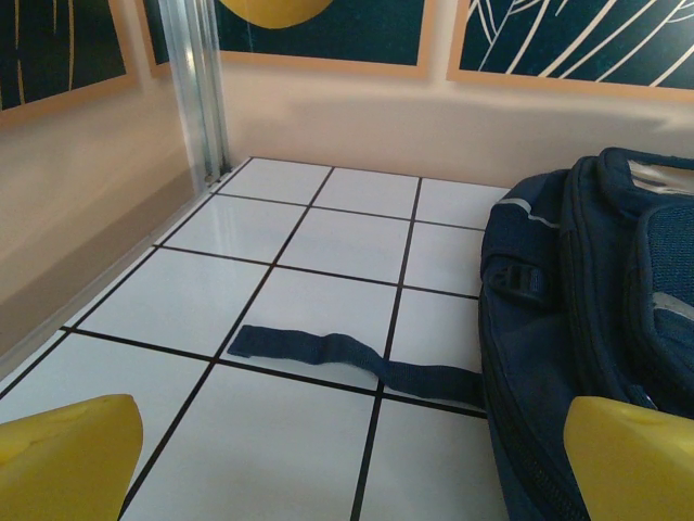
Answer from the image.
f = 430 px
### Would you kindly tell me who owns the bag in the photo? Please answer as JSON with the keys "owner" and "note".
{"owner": null, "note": "The photo does not show who owns the bag."}

### Work out whether the spot located at column 349, row 348 or point column 639, row 163 is the more distant one.
Point column 639, row 163

### What's the camera depth reading for point column 692, row 401?
13.5 cm

### From the camera's point of view, is point column 608, row 84 or point column 395, row 344 farther away?
Point column 608, row 84

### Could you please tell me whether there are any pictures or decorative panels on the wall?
Yes, there are.

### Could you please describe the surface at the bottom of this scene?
It is a surface of glossy white square tiles with dark grout lines.

### Compare the depth of point column 152, row 365 and point column 77, row 270; which is closer to the camera?
Point column 152, row 365

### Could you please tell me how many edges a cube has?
Twelve edges

